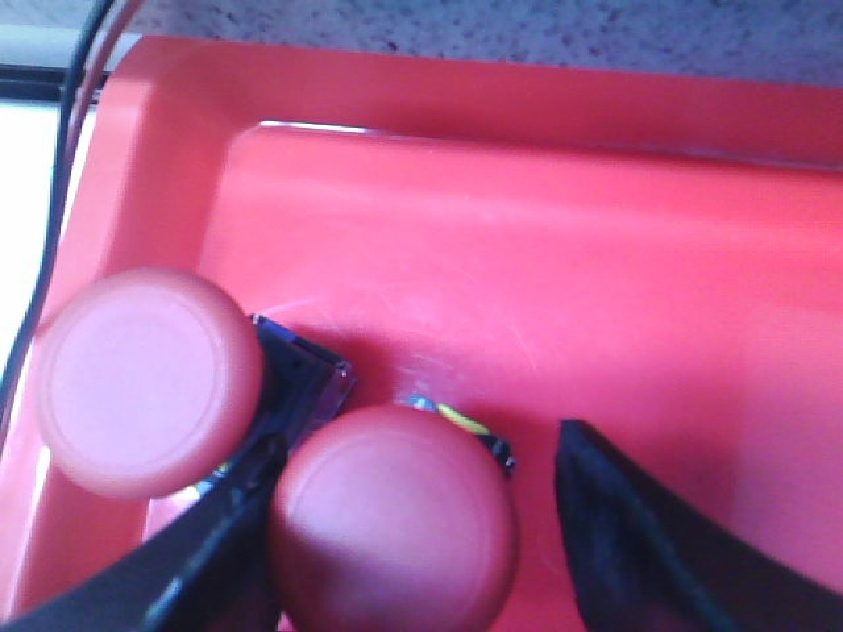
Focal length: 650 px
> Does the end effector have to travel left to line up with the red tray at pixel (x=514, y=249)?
Nope
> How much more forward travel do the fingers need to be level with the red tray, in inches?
The red tray is 3.1 inches ahead.
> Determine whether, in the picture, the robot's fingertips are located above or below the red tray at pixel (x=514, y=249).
The robot's fingertips appear below the red tray at pixel (x=514, y=249) in the picture.
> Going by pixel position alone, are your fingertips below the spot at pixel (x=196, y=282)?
Yep.
